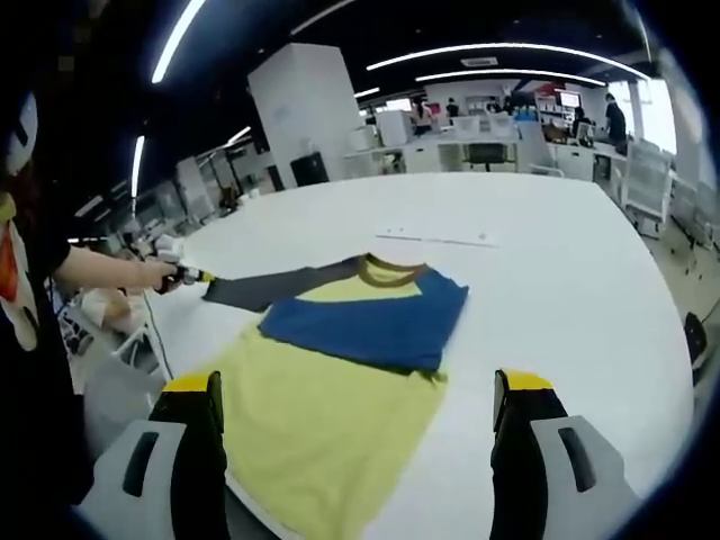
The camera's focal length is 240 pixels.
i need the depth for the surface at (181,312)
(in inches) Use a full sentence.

The surface at (181,312) appears at a camera distance of 21.4 inches.

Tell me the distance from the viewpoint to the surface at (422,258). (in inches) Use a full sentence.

Measured from the camera, the surface at (422,258) is 18.0 inches away.

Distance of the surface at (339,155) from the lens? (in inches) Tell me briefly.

The depth at the surface at (339,155) is 115.0 inches.

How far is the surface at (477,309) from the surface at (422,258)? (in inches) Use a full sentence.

Measured point to point, the surface at (477,309) and the surface at (422,258) are 6.8 inches apart.

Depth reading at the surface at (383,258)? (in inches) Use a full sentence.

The camera is separated from the surface at (383,258) by 19.6 inches.

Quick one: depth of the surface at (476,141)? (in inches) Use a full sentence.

The distance between the camera and the surface at (476,141) comes out to 69.6 inches.

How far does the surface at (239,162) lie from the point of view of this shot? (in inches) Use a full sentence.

The range from the camera to the surface at (239,162) is 183.1 inches.

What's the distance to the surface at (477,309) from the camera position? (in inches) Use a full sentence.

From the look of it, the surface at (477,309) is 12.3 inches from the camera.

